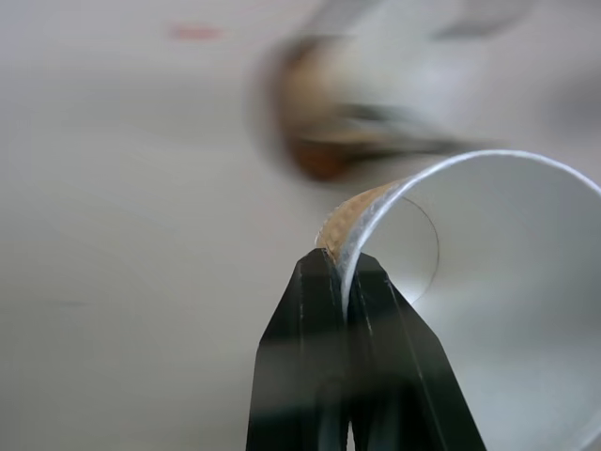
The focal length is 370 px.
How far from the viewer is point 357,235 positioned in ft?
0.253

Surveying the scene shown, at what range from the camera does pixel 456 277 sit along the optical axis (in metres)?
0.143

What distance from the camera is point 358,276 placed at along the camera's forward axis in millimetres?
73

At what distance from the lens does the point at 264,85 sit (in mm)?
258

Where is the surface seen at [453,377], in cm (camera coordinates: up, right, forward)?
(-2.5, 2.6, 6.1)

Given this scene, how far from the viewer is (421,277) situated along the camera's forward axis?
153mm

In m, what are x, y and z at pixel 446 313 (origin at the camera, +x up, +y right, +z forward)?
(-0.033, 0.057, 0.140)

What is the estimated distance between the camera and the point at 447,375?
0.061 m

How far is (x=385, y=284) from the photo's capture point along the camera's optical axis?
0.237 ft

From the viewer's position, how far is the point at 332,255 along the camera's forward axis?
0.086 m

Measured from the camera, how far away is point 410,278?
15.5cm
